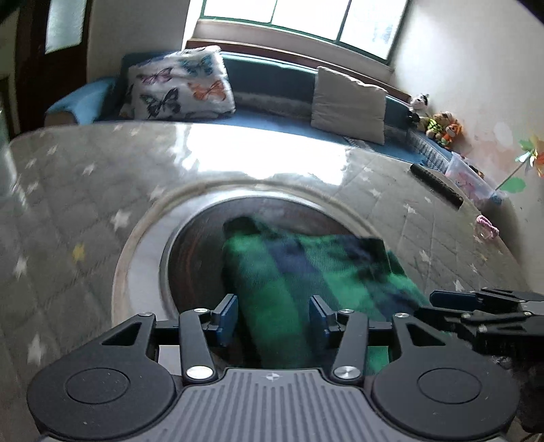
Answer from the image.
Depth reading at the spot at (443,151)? 58.9 in
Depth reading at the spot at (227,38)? 69.0 in
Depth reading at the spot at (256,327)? 6.6 in
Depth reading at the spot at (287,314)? 6.6 in
